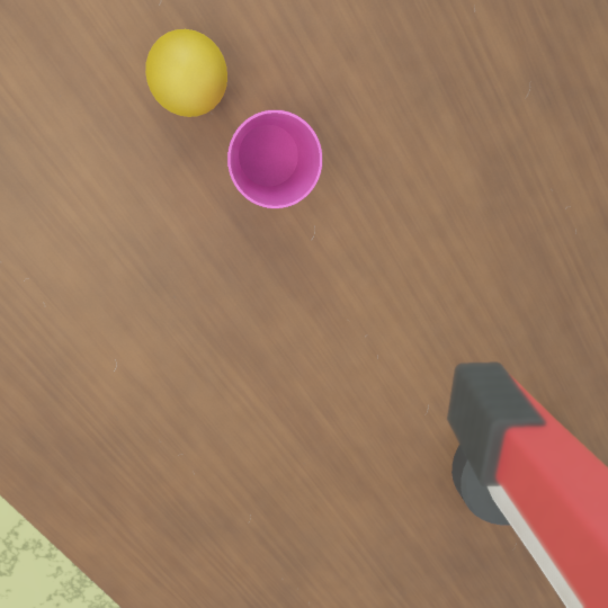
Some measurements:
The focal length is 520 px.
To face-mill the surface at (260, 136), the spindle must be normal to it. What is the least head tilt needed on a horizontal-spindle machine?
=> Roughly 90°
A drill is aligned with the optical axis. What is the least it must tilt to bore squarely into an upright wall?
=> Roughly 71°
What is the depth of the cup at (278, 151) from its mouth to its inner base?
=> Roughly 5.4 cm
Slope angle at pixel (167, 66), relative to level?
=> Roughly 23°
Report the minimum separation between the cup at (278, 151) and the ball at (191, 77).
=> Roughly 1.8 cm
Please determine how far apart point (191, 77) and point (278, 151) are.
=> Roughly 7.0 cm
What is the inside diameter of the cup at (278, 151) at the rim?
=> Roughly 4.5 cm
